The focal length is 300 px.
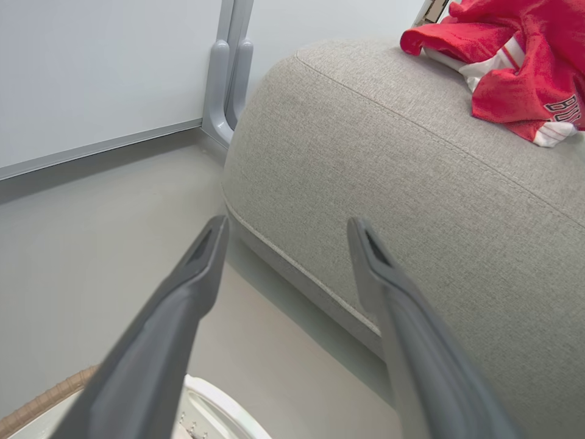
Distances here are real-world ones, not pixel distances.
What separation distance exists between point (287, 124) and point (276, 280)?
273 mm

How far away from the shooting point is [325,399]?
1.292 ft

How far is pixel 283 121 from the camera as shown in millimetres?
312

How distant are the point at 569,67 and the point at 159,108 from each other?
0.550 metres

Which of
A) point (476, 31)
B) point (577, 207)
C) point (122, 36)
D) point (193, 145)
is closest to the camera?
point (577, 207)

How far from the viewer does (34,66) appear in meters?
0.329

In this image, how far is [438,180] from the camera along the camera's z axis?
0.261 metres

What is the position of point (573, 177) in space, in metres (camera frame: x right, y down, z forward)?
(0.241, -0.036, 0.255)

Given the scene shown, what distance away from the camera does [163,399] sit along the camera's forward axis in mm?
58

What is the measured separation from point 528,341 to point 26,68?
0.601 m

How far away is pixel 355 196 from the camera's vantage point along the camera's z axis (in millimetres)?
293

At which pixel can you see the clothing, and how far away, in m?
(535, 55), 0.247 m

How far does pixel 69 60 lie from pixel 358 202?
40.5cm

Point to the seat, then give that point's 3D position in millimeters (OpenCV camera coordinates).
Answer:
[437, 183], at (126, -31, 261)

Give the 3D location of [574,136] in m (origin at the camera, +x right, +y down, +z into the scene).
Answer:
(0.294, -0.086, 0.305)

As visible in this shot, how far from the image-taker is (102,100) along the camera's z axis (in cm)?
42.5

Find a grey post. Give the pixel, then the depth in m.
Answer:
[227,78], 0.602 m

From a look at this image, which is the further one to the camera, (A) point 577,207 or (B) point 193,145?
(B) point 193,145

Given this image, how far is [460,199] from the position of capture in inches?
10.10

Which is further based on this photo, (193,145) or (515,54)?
(193,145)
